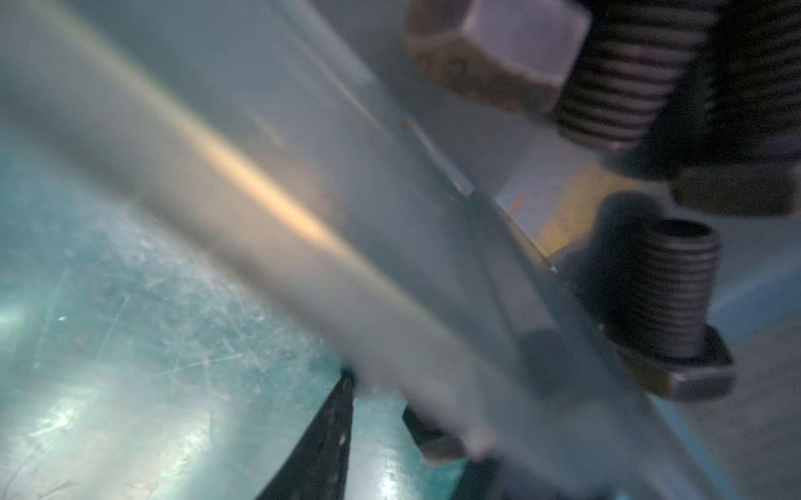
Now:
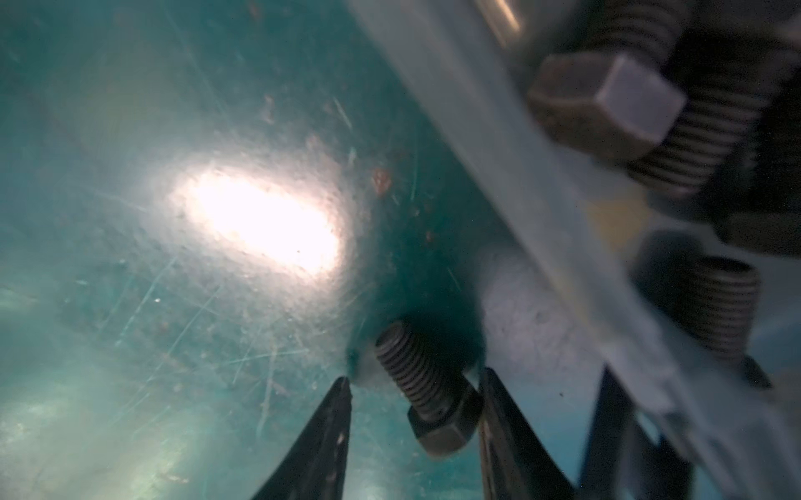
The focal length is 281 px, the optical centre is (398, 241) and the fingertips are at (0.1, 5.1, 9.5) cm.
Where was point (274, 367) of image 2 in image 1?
[210, 375]
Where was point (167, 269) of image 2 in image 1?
[62, 284]
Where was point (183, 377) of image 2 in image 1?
[118, 391]
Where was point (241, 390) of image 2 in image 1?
[182, 399]
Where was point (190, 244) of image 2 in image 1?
[78, 255]
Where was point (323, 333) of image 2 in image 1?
[253, 337]
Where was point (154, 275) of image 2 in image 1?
[49, 292]
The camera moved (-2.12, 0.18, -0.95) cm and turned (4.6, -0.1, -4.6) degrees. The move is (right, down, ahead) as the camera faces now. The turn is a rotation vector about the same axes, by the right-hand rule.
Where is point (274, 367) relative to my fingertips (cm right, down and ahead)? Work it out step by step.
Match in image 1: (210, 375)
Lens distortion: small
Corrected for the turn = (210, 375) rotated by (-4.6, 0.1, 4.6) degrees = (192, 387)
Shift in x = 192 − 274 = -82 px
Pixels from centre = 192 − 398 = -206 px
Depth = (focal length × move right − pixels from centre × move ahead) / shift = (281 × (-2.12) − (-206) × (-0.95)) / (-82) = (-595.72 − 195.7) / (-82) = -791.42 / (-82) = 9.7 cm
Right of the camera ≈ -4.3 cm
Down from the camera ≈ 4.1 cm
Offset = (right, down, depth) − fingertips = (-4.3, 4.1, 9.7) − (0.1, 5.1, 9.5) = (-4.4, -1.0, 0.2) cm
Is that point where the fingertips would close? maybe
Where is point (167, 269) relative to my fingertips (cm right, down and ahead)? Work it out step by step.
Match in image 1: (62, 284)
Lens distortion: small
Corrected for the turn = (62, 284) rotated by (-4.6, 0.1, 4.6) degrees = (56, 280)
Shift in x = 56 − 167 = -111 px
Pixels from centre = 56 − 398 = -342 px
Depth = (focal length × move right − pixels from centre × move ahead) / shift = (281 × (-2.12) − (-342) × (-0.95)) / (-111) = (-595.72 − 324.9) / (-111) = -920.62 / (-111) = 8.3 cm
Right of the camera = (x − centre x) × depth / focal length = (167 − 398) × 8.3 / 281 = -6.8 cm
Down from the camera = (y − centre y) × depth / focal length = (269 − 241) × 8.3 / 281 = 0.8 cm
Offset = (right, down, depth) − fingertips = (-6.8, 0.8, 8.3) − (0.1, 5.1, 9.5) = (-6.9, -4.3, -1.2) cm
Is that point where the fingertips would close? no
